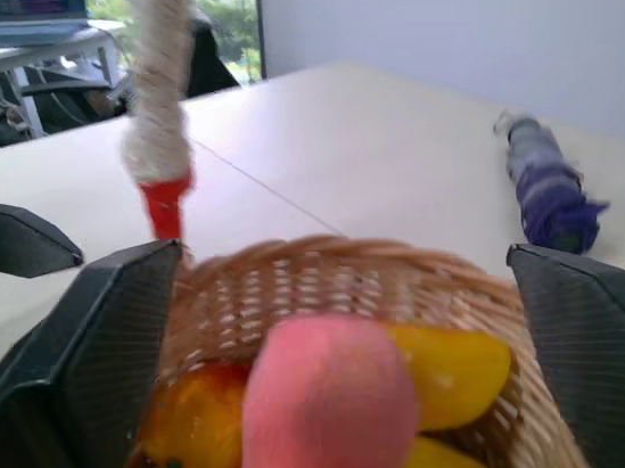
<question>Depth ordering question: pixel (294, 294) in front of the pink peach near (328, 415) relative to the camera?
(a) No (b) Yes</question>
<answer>(a)</answer>
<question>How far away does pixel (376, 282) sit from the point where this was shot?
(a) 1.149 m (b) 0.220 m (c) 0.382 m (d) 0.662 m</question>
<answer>(b)</answer>
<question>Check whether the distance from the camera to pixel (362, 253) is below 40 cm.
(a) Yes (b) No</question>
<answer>(a)</answer>
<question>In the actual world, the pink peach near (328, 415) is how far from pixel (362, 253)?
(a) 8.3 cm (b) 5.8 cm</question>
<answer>(a)</answer>
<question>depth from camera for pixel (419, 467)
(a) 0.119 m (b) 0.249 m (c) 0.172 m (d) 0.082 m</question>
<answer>(c)</answer>
